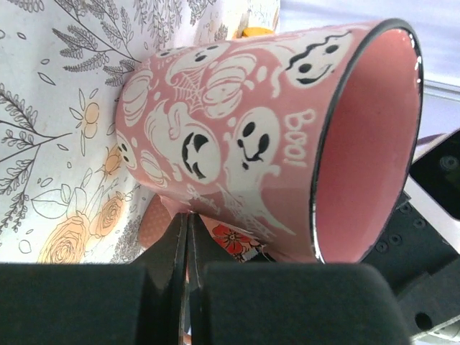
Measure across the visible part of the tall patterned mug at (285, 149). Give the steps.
Real size ≈ 13.0 cm
Endpoints: (128, 168), (416, 135)
Size in pixels = √((416 - 128)² + (168 - 135)²) = 290 px
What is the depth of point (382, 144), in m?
0.131
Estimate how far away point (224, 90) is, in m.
0.107
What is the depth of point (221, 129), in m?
0.105
